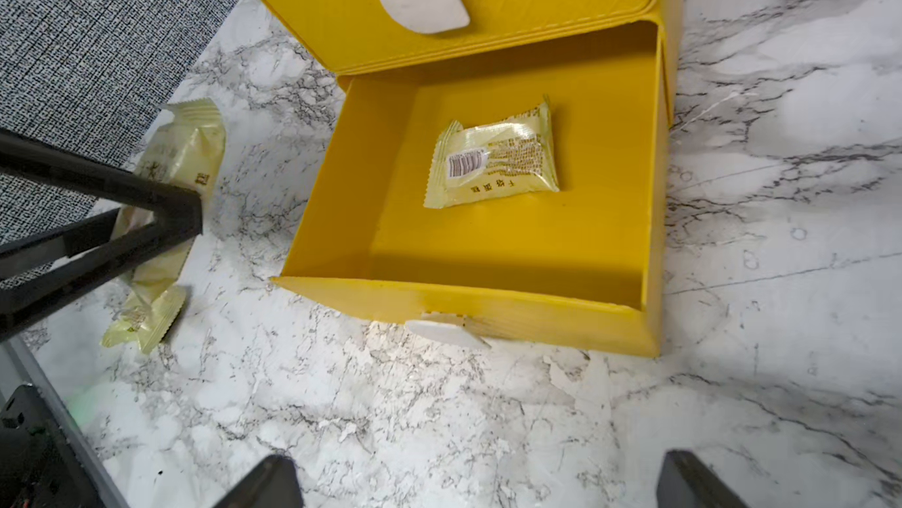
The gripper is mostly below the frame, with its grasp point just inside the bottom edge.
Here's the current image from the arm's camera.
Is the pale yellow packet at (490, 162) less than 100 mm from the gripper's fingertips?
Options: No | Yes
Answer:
No
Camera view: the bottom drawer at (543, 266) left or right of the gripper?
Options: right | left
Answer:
right
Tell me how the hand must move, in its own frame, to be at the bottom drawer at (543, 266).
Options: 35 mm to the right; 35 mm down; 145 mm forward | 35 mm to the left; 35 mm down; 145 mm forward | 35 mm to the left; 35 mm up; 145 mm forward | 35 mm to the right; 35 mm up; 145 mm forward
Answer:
35 mm to the right; 35 mm down; 145 mm forward
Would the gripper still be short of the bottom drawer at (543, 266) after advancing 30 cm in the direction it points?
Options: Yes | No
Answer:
No
